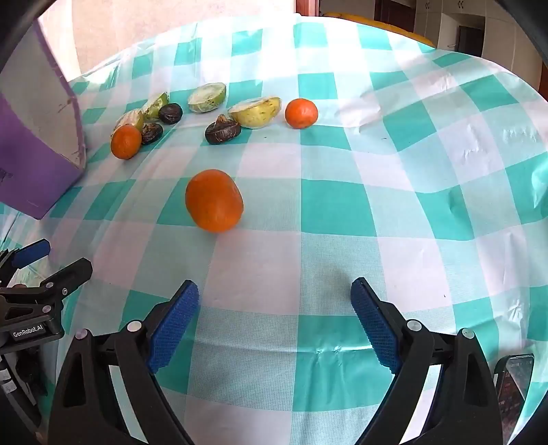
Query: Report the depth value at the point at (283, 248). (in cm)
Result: Its depth is about 13.8 centimeters.
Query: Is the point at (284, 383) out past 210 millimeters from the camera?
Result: No
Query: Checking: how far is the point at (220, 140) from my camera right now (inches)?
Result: It's roughly 8.3 inches from the lens.
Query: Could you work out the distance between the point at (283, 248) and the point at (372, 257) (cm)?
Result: Around 6.1 centimeters, point to point.
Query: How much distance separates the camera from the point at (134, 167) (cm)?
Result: The camera is 20.5 centimeters from the point at (134, 167).
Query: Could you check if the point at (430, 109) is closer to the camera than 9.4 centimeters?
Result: No
